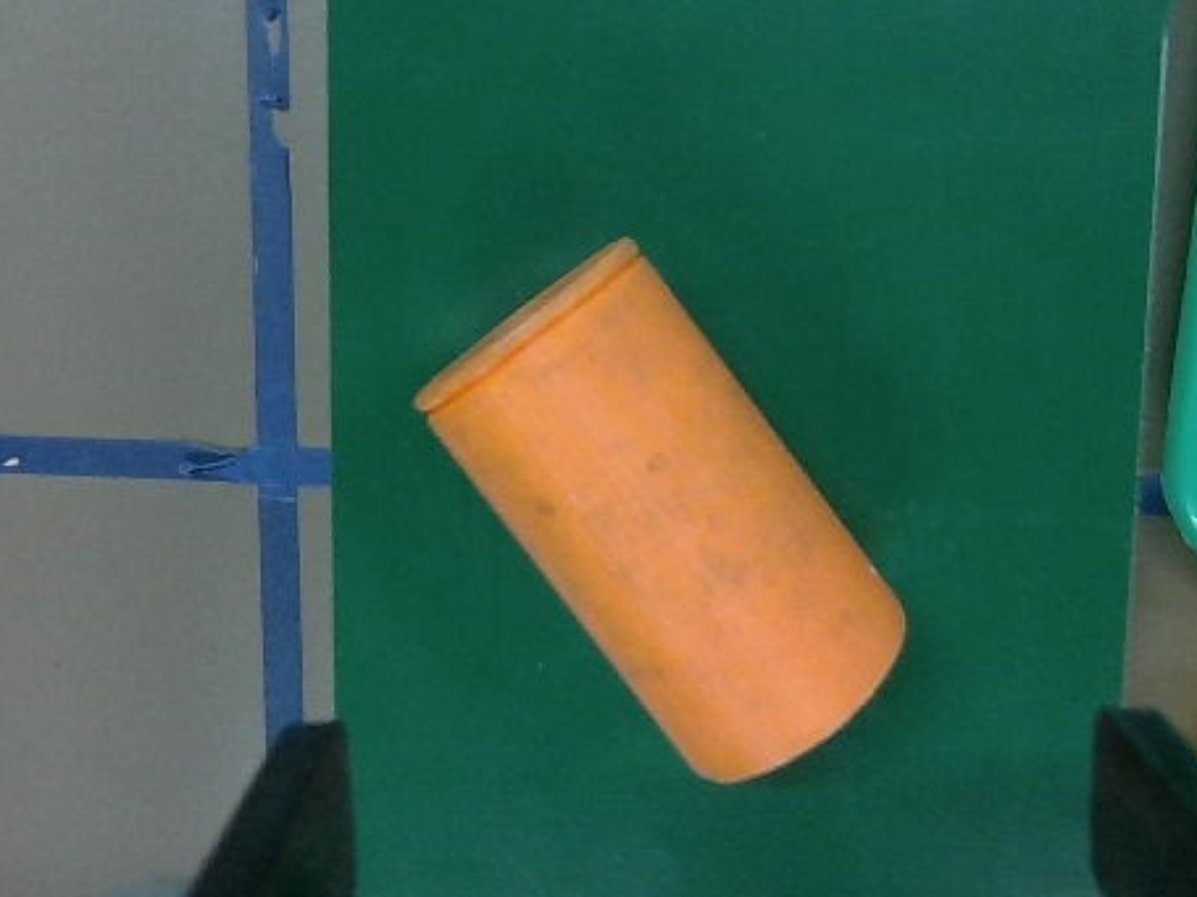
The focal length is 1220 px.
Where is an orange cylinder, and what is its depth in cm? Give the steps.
Location: (672, 516)
Edge pixels: (566, 605), (782, 442)
Span in pixels = √((782 − 566)² + (605 − 442)²) = 271 px
True span ≈ 4.5 cm
Distance = focal length × true span ÷ span in pixels = 1220 × 4.5 ÷ 271 = 20.3 cm
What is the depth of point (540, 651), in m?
0.230
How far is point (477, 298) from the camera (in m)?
0.223
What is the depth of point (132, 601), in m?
0.308
